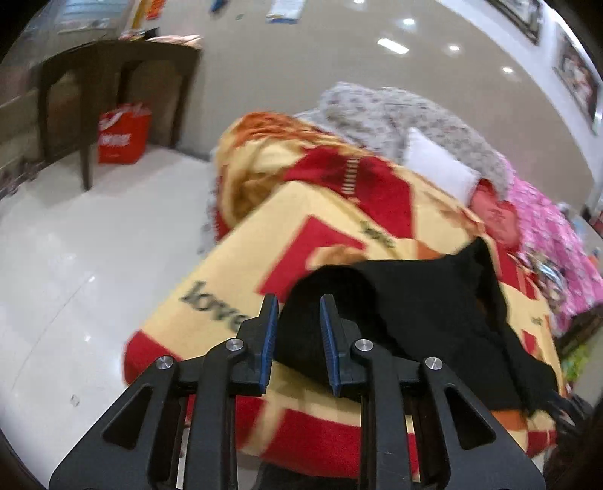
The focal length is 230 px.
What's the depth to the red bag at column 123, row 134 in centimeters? 97.6 centimeters
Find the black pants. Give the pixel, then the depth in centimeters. column 414, row 301, 20.7 centimeters
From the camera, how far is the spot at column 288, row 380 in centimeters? 14.0 centimeters
